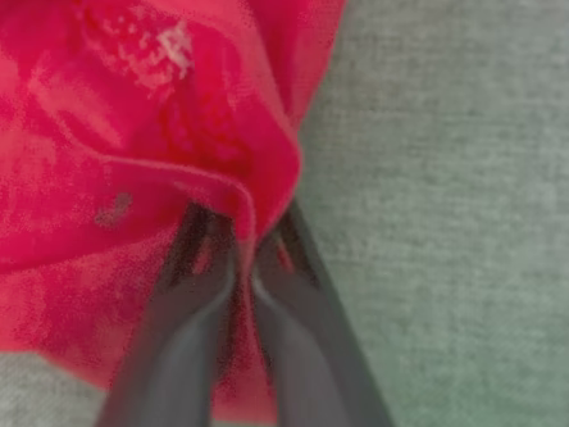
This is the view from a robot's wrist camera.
Please report the distance between the lens and the spot at (x=10, y=131). -> Roughly 89 mm from the viewpoint.
How far do you reckon the spot at (x=568, y=73) is from the spot at (x=561, y=33)? -> 6 mm
The spot at (x=568, y=376) is how far from the camera? -> Its depth is about 103 mm.
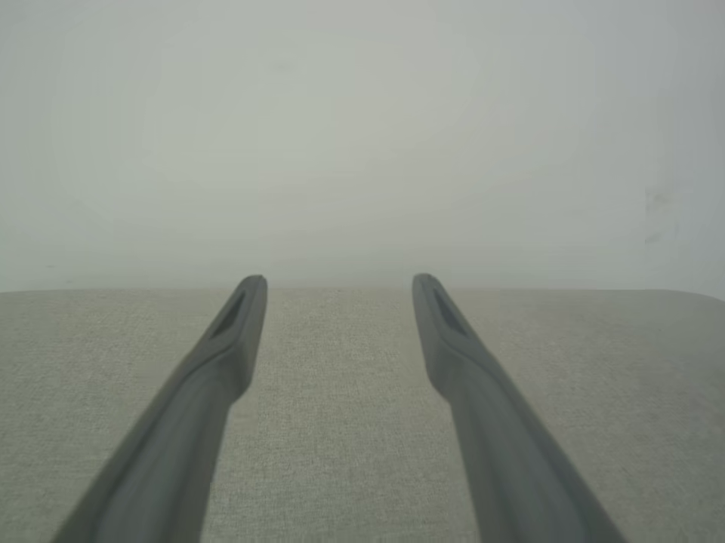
Please report the distance between the lens and the spot at (x=192, y=159). -> Roughly 545 mm from the viewpoint.
How far do you reckon the spot at (x=448, y=167) is from the spot at (x=622, y=335)? -> 348 mm
The spot at (x=371, y=501) is how far from the camera? -> Its depth is about 223 mm.
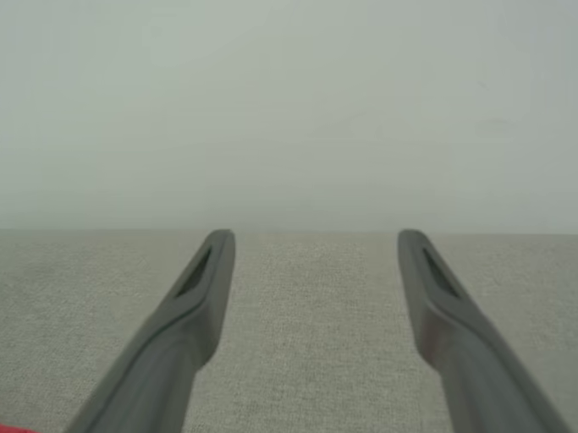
Please report the distance between the lens and the spot at (x=62, y=109). -> Roughly 674 mm from the viewpoint.
How far do you reckon the spot at (x=433, y=339) is from the spot at (x=375, y=116)? -> 529 mm
The spot at (x=375, y=116) is how far from the camera? -> Its depth is about 578 mm.
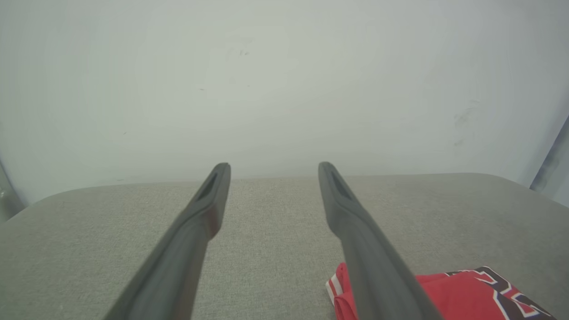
Please report the distance between the lens and the spot at (x=393, y=198). -> Roughly 429 mm from the viewpoint.
How far do you reckon the spot at (x=393, y=198) is from the spot at (x=101, y=87)? -> 707 mm
The spot at (x=453, y=66) is how far from the camera? -> Its depth is about 653 mm.
